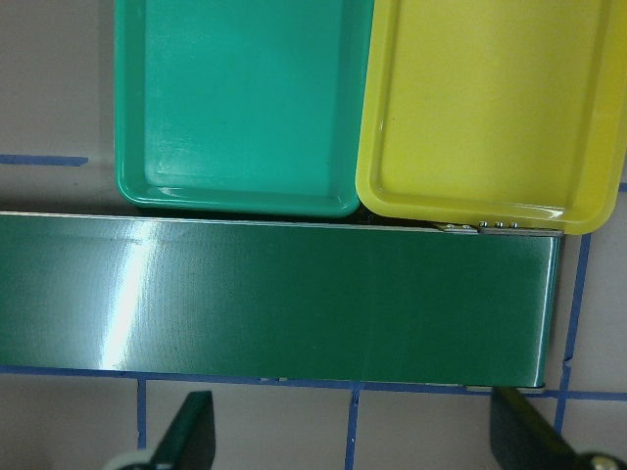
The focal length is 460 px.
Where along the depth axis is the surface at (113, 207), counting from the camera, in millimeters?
It's roughly 489 mm from the lens.
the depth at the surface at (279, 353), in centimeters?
I'd estimate 44.0 cm.
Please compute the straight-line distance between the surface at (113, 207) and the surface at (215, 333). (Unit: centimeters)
Best guess: 18.1 cm.
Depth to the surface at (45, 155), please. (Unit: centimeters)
Roughly 48.2 cm.
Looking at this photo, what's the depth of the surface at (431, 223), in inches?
About 18.3 in from the camera.
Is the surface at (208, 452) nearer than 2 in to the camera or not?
nope
